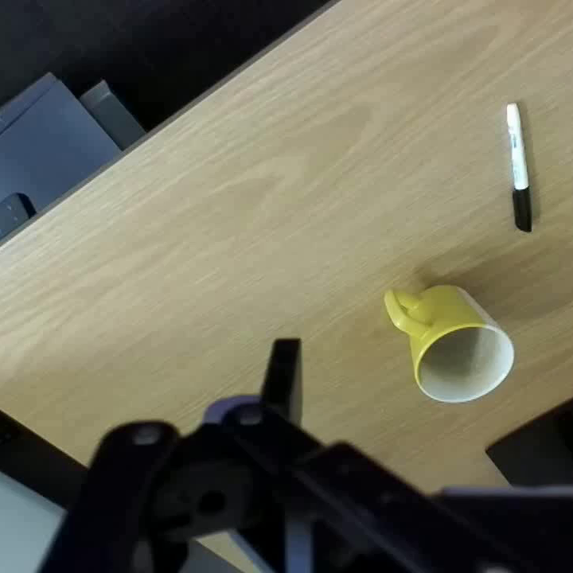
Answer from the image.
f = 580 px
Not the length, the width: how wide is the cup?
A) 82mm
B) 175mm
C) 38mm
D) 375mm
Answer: A
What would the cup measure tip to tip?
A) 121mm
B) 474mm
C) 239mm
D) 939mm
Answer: A
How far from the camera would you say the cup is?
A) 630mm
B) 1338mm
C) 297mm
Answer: A
